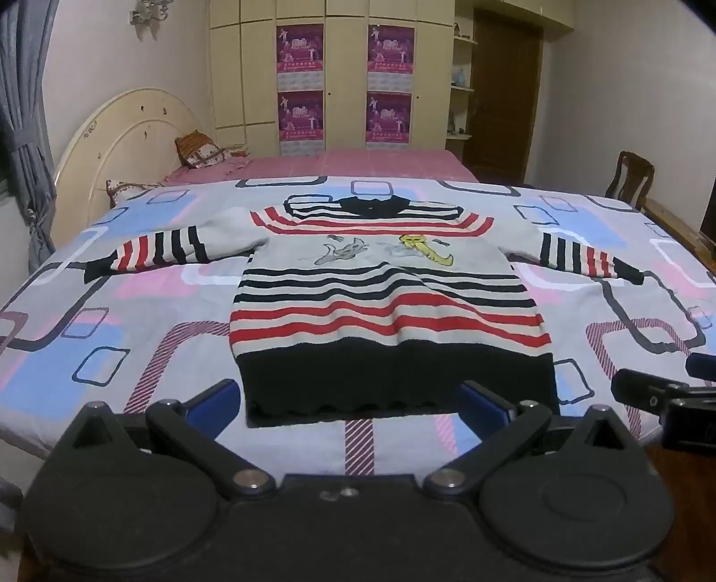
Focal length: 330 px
how far away is the sweater at pixel column 389, row 291 from the camera in this shot
Give it in m. Format: JSON
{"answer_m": 0.45}
is the patterned bedspread at pixel column 134, row 313 closer than 0.2 meters to the camera
Format: JSON
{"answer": false}
Hey, which is nearer the camera, the brown door at pixel column 505, row 98 or the pillow at pixel column 199, row 149? Format: JSON
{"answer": "pillow"}
The pink sheet at pixel column 358, row 163 or the surface at column 211, row 287, which one's closer? Format: JSON
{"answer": "surface at column 211, row 287"}
distance from camera to the cream headboard at pixel column 120, row 148, in m? Format: JSON
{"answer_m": 1.21}
How much distance lies between the surface at column 324, row 84 and the sweater at pixel column 389, row 291, point to point, in m? Format: JSON
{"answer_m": 2.66}
Is the surface at column 263, row 238 nearer to the point the photo was taken from than the surface at column 173, row 77? Format: JSON
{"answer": true}
depth of the surface at column 200, row 210
Give it in m. Format: JSON
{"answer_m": 0.71}
